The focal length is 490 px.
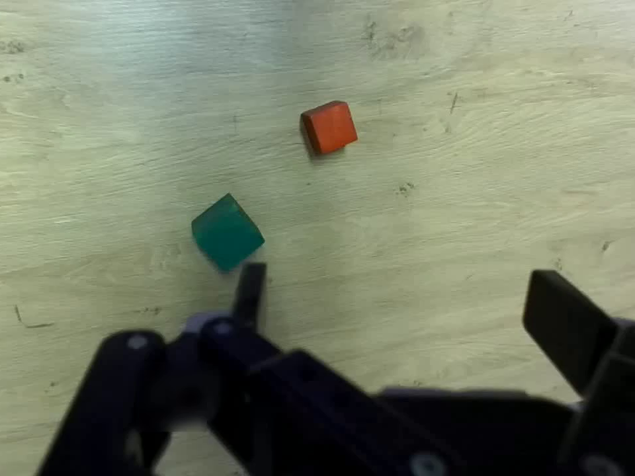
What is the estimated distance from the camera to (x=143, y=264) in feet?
1.593

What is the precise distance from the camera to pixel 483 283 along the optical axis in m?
0.607

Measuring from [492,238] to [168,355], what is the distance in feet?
1.773

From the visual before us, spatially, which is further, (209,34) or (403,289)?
(403,289)

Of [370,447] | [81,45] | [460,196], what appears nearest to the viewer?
[370,447]

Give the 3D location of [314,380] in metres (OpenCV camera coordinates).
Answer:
(-0.001, 0.027, 0.091)

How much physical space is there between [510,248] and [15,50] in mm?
560

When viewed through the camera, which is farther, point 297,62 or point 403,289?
point 403,289

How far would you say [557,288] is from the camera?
145 millimetres

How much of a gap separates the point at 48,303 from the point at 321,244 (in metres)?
0.284

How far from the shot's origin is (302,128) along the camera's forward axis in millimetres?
492

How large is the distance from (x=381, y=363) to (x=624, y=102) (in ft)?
1.396

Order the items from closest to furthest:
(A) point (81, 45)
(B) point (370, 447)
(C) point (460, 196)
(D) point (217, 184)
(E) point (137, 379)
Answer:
(B) point (370, 447) → (E) point (137, 379) → (A) point (81, 45) → (D) point (217, 184) → (C) point (460, 196)

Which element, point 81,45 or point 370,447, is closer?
point 370,447

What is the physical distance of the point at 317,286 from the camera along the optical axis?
54.9 centimetres

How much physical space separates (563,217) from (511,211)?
0.076m

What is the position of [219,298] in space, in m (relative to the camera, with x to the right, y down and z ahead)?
(-0.106, 0.065, 0.519)

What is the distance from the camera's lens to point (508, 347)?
648mm

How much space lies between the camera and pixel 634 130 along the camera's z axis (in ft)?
1.989

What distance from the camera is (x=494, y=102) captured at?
0.545 m

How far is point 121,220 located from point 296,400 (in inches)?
16.91

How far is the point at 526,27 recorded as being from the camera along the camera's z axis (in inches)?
21.03

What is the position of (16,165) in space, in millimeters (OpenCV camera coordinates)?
(-273, -66, 429)
